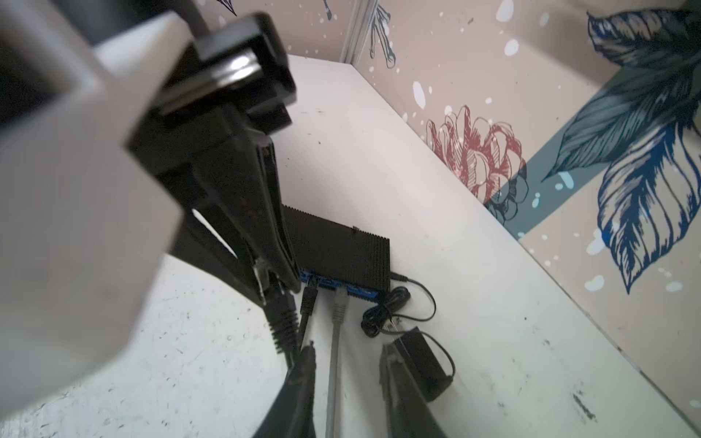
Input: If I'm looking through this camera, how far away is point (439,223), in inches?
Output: 15.3
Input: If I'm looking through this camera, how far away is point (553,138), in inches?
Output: 16.1
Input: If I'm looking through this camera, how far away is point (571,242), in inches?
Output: 16.1
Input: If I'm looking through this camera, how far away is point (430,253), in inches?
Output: 13.4
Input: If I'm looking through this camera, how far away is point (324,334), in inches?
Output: 9.0
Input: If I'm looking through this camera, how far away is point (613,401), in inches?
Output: 11.4
